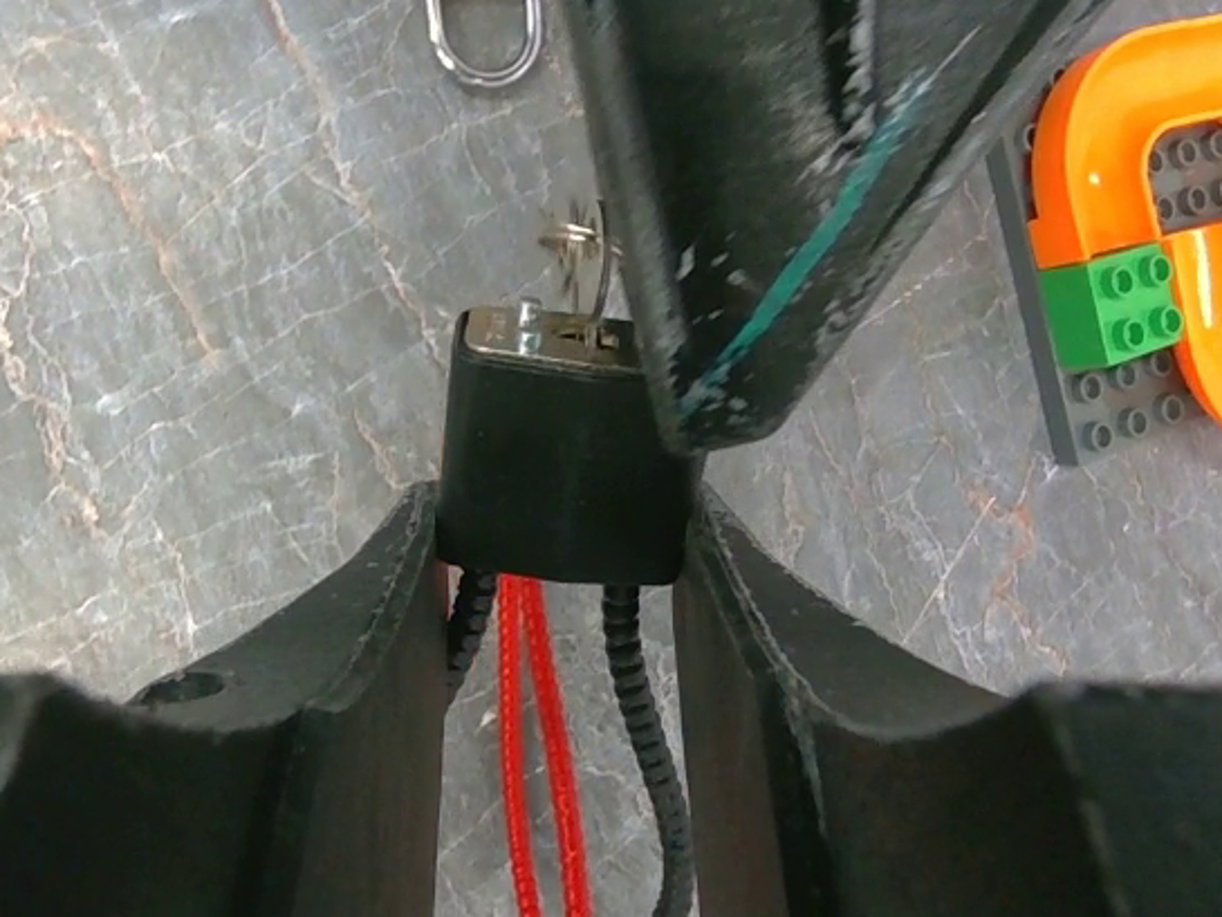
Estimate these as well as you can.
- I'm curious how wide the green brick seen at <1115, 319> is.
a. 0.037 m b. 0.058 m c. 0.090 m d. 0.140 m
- a
